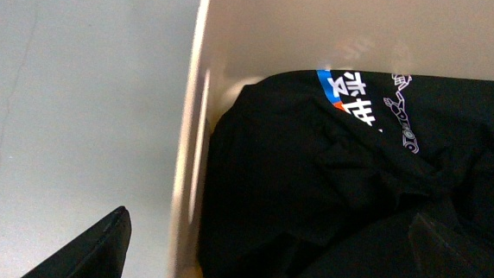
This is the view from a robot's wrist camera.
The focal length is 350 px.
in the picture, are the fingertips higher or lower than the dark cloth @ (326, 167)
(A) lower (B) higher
(A)
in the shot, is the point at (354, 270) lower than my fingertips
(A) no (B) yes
(B)
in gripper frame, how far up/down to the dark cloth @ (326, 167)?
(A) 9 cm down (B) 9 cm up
(A)
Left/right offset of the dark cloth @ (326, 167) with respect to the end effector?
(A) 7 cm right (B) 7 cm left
(A)
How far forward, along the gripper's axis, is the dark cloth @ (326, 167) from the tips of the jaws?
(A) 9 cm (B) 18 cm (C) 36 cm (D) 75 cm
(B)
